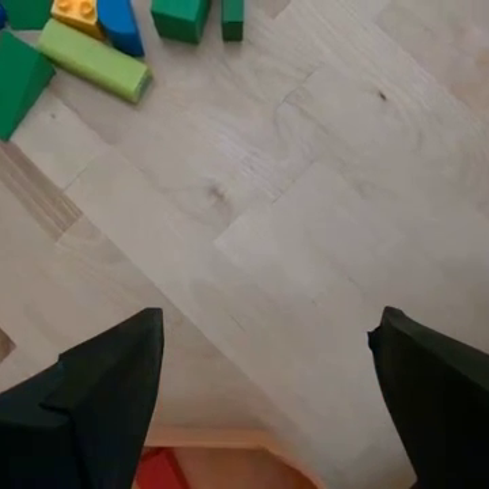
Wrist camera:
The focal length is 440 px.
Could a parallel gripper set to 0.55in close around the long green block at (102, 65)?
no

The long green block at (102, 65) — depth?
11.3in

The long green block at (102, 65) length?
3.0in

